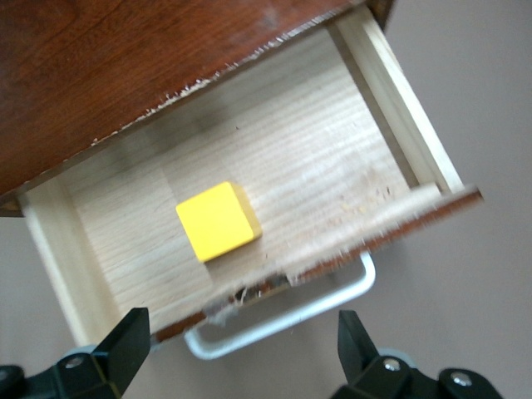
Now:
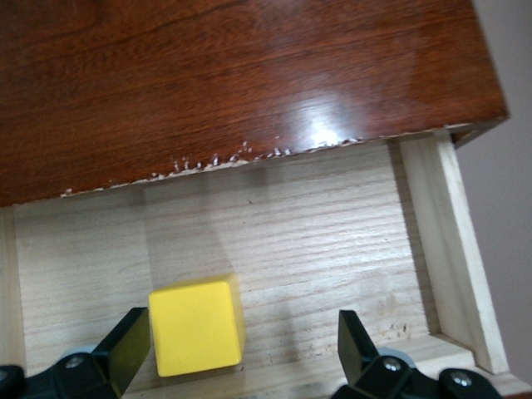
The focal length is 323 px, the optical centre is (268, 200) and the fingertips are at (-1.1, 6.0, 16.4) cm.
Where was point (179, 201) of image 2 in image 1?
[183, 144]
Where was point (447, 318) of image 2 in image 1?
[418, 170]
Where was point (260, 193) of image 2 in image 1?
[243, 118]
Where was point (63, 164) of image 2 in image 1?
[86, 123]
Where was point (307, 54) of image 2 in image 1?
out of view
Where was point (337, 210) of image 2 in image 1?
[307, 113]
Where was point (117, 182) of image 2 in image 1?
[125, 123]
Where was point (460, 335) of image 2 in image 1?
[427, 177]
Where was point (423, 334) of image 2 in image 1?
[404, 189]
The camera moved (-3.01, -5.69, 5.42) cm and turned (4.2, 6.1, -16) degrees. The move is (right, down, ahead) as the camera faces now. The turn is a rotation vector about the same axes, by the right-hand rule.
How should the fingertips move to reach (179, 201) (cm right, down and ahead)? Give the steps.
Match in image 1: (183, 144)
Lens distortion: small
Without the rotation = (183, 144) rotated by (-4.2, -6.1, 16) degrees = (163, 140)
Parallax in y = 140 - 201 = -61 px
Pixels from centre = 140 - 200 = -60 px
Depth = (focal length · move down - pixels from centre · move ahead) / parallax = (323 · (-5.69) - (-60) · 5.42) / (-61) = (-1837.87 - (-325.2)) / (-61) = -1512.67 / (-61) = 24.8 cm
Right of the camera = (x - centre x) · depth / focal length = (179 - 268) · 24.8 / 323 = -6.8 cm
Down from the camera = (y - centre y) · depth / focal length = (201 - 200) · 24.8 / 323 = 0.1 cm
Offset = (right, down, depth) - fingertips = (-6.8, 0.1, 24.8) - (-1.1, 6.0, 16.4) = (-5.7, -5.9, 8.4) cm
Would closing now pinch that exact spot? no
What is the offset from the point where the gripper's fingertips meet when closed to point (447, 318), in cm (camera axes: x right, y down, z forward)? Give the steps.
Match in image 1: (418, 170)
Lens distortion: small
Without the rotation = (418, 170) rotated by (-4.2, -6.1, 16) degrees = (378, 230)
Parallax in y = 230 - 318 = -88 px
Pixels from centre = 230 - 200 = 30 px
Depth = (focal length · move down - pixels from centre · move ahead) / parallax = (323 · (-5.69) - 30 · 5.42) / (-88) = (-1837.87 - 162.6) / (-88) = -2000.47 / (-88) = 22.7 cm
Right of the camera ≈ 12.8 cm
Down from the camera ≈ 8.4 cm
Offset = (right, down, depth) - fingertips = (12.8, 8.4, 22.7) - (-1.1, 6.0, 16.4) = (13.9, 2.4, 6.3) cm
Would closing now pinch that exact spot? no
